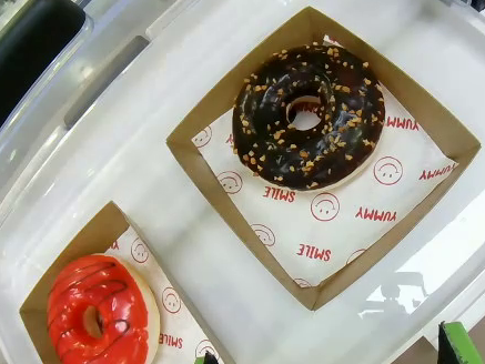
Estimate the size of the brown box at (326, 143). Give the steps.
Physical size ~ 13.8 cm
Endpoints: (236, 234), (400, 70)
Size in pixels = sqrt((400 - 236)**2 + (234 - 70)**2) = 232 px
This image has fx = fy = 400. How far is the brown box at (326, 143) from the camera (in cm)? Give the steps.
Distance = focal length * physical size / size in pixels = 400 * 13.8 / 232 = 23.8 cm
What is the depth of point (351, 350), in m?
0.228
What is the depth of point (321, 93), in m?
0.221
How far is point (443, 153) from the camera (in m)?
0.227
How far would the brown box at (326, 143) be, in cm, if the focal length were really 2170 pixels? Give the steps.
Distance = focal length * physical size / size in pixels = 2170 * 13.8 / 232 = 129.1 cm
